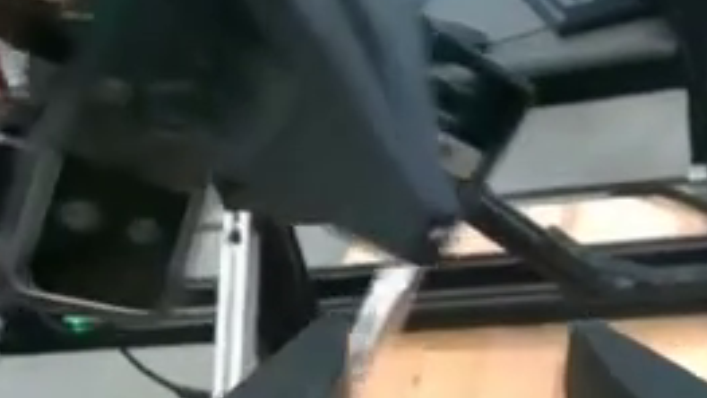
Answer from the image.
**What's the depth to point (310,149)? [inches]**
6.1 in

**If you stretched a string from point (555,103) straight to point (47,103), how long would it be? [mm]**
811 mm

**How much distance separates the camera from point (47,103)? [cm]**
17.8 cm

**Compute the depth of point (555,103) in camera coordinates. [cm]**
93.5 cm

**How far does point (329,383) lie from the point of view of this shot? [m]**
0.085 m

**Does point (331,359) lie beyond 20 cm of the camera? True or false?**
False

